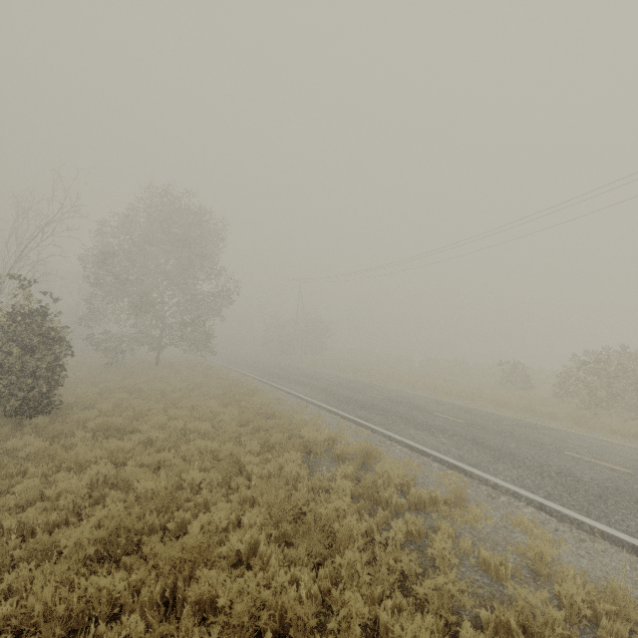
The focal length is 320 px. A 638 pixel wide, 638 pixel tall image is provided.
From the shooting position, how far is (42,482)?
22.3ft

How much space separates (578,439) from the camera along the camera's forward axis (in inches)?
444

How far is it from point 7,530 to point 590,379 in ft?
68.7

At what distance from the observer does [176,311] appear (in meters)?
28.0

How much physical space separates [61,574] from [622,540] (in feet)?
29.8

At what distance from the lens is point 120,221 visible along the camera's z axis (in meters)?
23.0

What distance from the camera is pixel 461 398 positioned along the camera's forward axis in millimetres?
19641

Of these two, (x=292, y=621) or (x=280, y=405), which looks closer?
(x=292, y=621)

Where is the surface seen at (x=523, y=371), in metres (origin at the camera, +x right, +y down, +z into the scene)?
(14.91, 3.81, 23.22)

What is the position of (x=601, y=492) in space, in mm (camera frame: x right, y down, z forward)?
(6368, 3919, 7188)

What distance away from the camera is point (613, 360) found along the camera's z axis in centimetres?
1698

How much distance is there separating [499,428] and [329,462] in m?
7.28

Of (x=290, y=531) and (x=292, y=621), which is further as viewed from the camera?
(x=290, y=531)

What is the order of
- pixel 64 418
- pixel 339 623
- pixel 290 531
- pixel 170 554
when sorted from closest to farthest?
pixel 339 623, pixel 170 554, pixel 290 531, pixel 64 418

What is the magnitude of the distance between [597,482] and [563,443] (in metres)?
3.29

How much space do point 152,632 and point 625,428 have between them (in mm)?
16668

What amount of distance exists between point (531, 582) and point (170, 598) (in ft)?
17.0

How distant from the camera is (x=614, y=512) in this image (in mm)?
6414

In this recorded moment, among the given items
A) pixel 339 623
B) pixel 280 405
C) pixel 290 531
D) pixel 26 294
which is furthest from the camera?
pixel 280 405

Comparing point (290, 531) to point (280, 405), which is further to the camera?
point (280, 405)

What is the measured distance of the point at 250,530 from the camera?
5441 millimetres

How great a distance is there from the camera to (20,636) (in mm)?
3787

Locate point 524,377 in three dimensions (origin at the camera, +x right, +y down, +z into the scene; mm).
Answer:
(14570, 4128, 22578)
